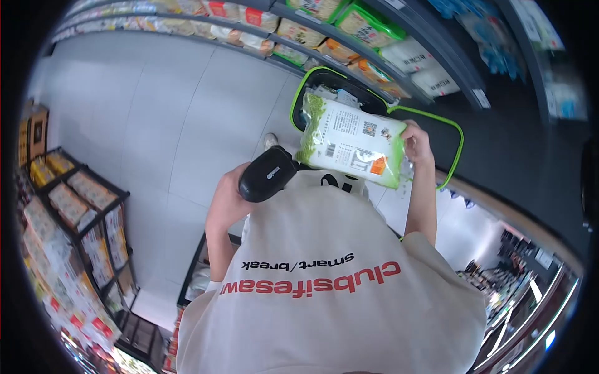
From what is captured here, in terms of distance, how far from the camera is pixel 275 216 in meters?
0.349

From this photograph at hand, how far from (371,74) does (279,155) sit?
75.9cm

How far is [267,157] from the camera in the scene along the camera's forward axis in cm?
30.0

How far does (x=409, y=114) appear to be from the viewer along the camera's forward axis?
1.006 m

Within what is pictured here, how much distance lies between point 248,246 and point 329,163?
0.205 metres

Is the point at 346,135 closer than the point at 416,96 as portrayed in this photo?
Yes

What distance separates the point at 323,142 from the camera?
337 millimetres

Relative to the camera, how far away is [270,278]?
0.229m

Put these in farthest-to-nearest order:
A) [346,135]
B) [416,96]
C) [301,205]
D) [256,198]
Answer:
[416,96]
[301,205]
[346,135]
[256,198]

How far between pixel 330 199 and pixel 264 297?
224 mm

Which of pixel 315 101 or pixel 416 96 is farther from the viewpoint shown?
pixel 416 96

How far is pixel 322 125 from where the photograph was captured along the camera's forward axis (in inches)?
13.07

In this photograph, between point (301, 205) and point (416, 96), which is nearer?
point (301, 205)

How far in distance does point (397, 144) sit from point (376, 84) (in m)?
0.738

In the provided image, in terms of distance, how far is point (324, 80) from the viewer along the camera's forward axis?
40.05 inches

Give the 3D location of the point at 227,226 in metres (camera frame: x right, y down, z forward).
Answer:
(-0.133, 0.076, 0.303)

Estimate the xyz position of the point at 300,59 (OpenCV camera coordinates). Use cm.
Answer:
(-2.8, -77.6, 101.8)

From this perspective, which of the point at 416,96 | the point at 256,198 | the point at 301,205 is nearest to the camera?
the point at 256,198

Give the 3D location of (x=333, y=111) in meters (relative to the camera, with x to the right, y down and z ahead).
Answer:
(0.052, -0.129, 0.328)

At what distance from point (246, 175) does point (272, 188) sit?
0.046 m

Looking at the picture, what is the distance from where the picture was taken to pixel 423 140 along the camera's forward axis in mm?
323

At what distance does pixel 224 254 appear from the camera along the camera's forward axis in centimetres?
31.4

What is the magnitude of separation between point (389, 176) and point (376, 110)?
0.882 metres
